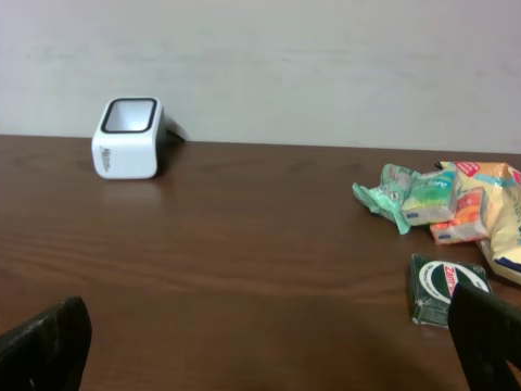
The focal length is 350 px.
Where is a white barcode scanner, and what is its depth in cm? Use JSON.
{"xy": [128, 141], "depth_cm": 47.7}
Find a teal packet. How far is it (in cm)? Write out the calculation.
Location: (381, 199)
Edges: (354, 192), (403, 200)
Size in the image = sqrt((403 - 354)^2 + (200 - 192)^2) = 50 px
True size ≈ 5.8 cm
Depth = focal length * true size / size in the image = 350 * 5.8 / 50 = 40.6 cm
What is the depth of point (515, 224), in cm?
34.1
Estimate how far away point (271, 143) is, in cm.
62.2
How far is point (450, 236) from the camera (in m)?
0.38
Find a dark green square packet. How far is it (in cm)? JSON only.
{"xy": [436, 275], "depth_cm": 31.6}
